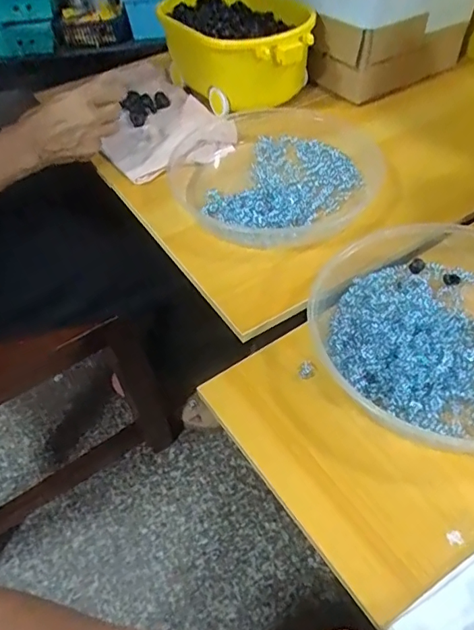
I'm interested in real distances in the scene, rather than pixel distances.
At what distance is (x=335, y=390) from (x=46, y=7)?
1959mm

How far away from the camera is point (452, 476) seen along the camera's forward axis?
14.45 inches

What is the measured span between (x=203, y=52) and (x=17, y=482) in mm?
771

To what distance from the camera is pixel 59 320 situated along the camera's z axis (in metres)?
0.632

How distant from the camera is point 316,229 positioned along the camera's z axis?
1.747 feet

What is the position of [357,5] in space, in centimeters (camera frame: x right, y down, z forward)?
(14.4, -37.3, 61.0)

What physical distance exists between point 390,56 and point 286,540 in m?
0.738

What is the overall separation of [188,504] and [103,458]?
0.169 metres

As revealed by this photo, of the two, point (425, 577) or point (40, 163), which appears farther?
point (40, 163)

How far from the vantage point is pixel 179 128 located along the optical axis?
0.654 m

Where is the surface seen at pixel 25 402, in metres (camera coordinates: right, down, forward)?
(-0.423, 0.176, 1.015)

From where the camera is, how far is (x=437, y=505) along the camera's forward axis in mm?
356

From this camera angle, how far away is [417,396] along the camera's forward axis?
38.9 centimetres

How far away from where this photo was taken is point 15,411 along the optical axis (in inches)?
39.68

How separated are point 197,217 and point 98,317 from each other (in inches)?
7.89

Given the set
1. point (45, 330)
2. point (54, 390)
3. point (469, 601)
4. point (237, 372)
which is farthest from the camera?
point (54, 390)

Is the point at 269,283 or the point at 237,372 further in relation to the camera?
the point at 269,283

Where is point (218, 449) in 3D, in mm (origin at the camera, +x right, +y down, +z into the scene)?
(-35, 250, 941)

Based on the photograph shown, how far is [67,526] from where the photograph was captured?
0.862 m

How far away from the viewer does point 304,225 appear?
534mm

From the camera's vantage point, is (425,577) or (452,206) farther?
(452,206)

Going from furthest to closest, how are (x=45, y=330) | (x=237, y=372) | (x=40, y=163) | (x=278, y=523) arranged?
(x=278, y=523) → (x=45, y=330) → (x=40, y=163) → (x=237, y=372)

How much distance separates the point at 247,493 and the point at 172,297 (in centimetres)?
40.8
